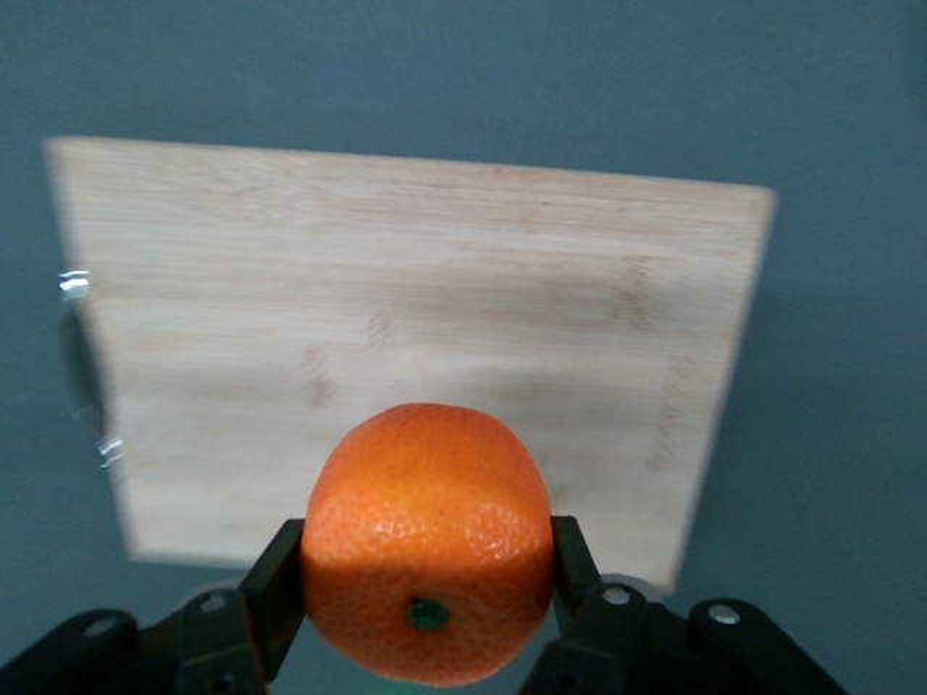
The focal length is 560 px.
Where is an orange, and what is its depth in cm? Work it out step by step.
Position in the image: (429, 539)
Edge pixels: (301, 545), (552, 545)
Apparent size = 552 - 301 = 251 px
True size: about 6.1 cm
Depth = focal length * true size / apparent size = 560 * 6.1 / 251 = 13.6 cm
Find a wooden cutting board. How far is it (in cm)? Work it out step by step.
Position in the image: (284, 296)
Edge pixels: (94, 347), (725, 386)
Apparent size = sqrt((725 - 94)^2 + (386 - 347)^2) = 632 px
True size: about 33.4 cm
Depth = focal length * true size / apparent size = 560 * 33.4 / 632 = 29.6 cm
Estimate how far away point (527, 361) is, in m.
0.29
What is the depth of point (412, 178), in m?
0.26
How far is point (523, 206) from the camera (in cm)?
26.2
